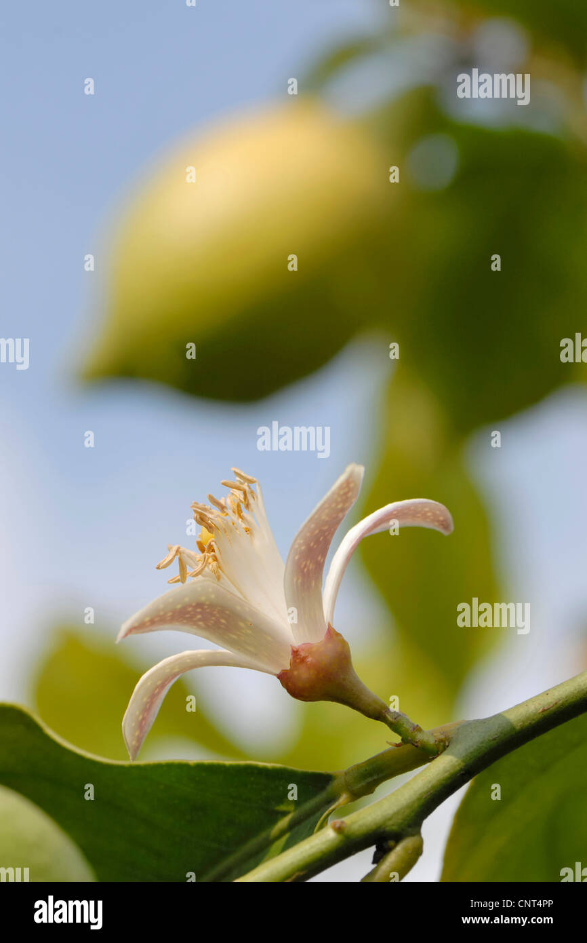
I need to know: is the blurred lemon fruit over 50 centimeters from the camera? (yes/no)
No

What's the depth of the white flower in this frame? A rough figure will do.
17 centimeters

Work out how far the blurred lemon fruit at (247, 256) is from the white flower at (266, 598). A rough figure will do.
13 centimeters

